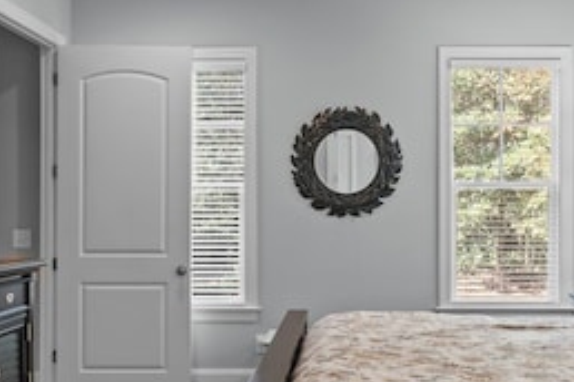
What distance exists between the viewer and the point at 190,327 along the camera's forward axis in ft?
15.4

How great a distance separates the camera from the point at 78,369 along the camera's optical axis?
15.5ft

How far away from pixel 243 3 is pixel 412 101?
1.32 meters

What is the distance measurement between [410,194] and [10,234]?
2704mm

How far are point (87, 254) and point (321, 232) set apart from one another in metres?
1.52

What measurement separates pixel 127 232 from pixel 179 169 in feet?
1.70

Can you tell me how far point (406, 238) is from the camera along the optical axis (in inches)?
190

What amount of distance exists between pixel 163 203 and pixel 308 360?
101 inches

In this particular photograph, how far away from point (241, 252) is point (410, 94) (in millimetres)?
1570

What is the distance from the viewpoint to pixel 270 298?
193 inches

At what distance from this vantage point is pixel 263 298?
16.1 ft

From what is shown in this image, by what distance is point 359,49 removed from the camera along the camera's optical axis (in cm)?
490

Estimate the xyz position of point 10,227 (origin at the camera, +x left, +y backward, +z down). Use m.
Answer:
(1.84, -5.01, 0.25)

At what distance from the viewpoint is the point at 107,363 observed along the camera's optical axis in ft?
15.5

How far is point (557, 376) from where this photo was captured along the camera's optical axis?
6.58 ft

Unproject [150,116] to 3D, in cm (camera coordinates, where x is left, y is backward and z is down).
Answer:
(86, -474, -47)

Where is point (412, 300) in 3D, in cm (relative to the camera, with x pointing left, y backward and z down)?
(-86, -481, 75)

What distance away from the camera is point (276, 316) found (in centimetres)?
491
